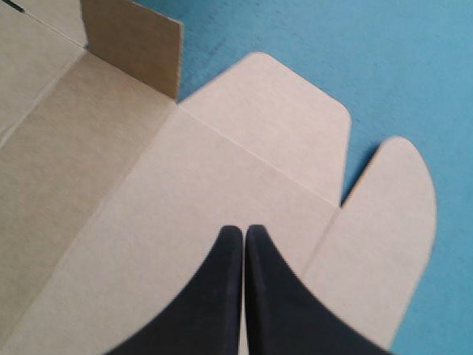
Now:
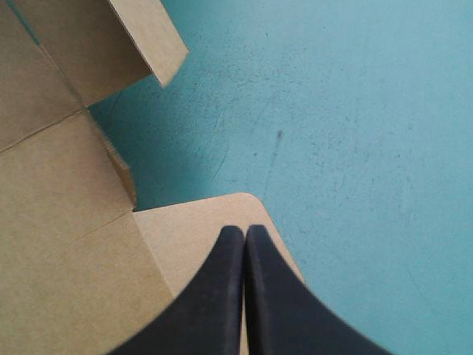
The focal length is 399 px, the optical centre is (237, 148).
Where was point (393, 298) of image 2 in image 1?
out of view
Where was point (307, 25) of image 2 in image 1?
[419, 73]
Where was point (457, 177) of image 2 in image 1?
out of view
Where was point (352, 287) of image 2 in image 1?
out of view
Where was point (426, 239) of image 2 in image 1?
out of view
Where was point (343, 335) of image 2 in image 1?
on the gripper
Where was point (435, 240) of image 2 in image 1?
out of view
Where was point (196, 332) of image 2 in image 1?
on the gripper
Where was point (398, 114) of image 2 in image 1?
out of view
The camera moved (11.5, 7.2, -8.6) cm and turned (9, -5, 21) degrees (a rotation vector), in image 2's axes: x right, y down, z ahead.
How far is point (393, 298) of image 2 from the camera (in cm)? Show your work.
Match in image 1: out of view, so can't triangulate
Depth ≈ 38.1 cm
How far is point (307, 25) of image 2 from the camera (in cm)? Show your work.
Match in image 1: (419, 73)
Lens distortion: small
With the camera's turn undone = (419, 73) rotated by (-9, 5, -21) degrees = (427, 67)
Disparity in x = 427 - 307 = 120 px
Pixels from centre = 427 - 237 = 190 px
Depth = (focal length * move right - pixels from centre * move ahead) / disparity = (399 * 11.5 - 190 * (-8.6)) / 120 = (4588.5 - (-1634)) / 120 = 6222.5 / 120 = 51.9 cm
